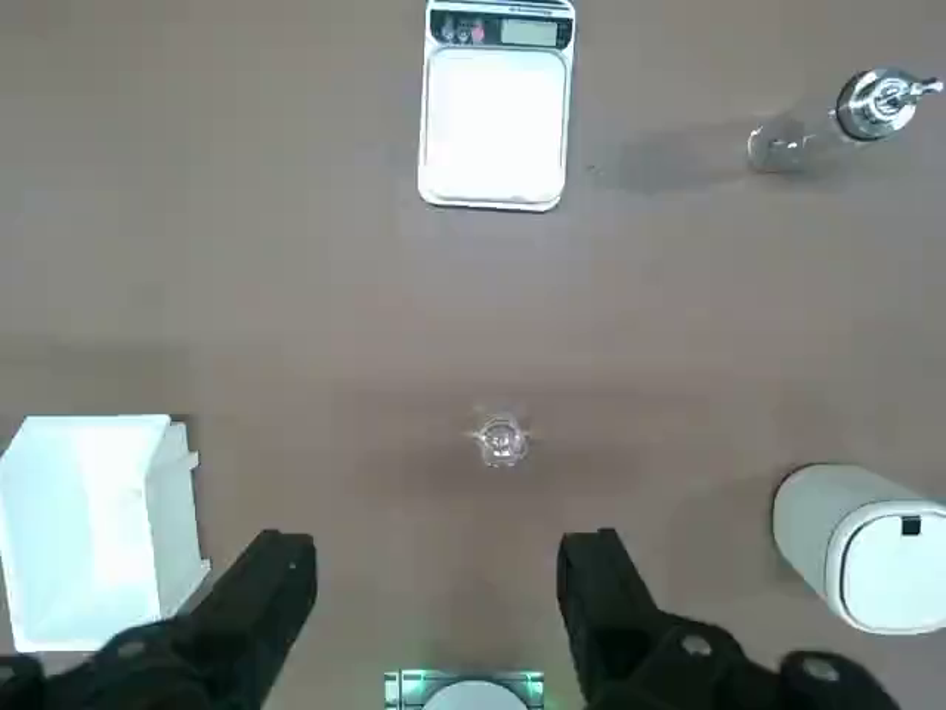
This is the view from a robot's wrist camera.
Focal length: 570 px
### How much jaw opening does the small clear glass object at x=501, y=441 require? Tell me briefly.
Roughly 0.056 m.

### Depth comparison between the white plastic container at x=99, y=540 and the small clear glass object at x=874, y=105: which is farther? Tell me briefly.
That's the white plastic container.

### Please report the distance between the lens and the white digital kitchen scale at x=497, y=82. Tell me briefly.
Depth: 0.562 m.

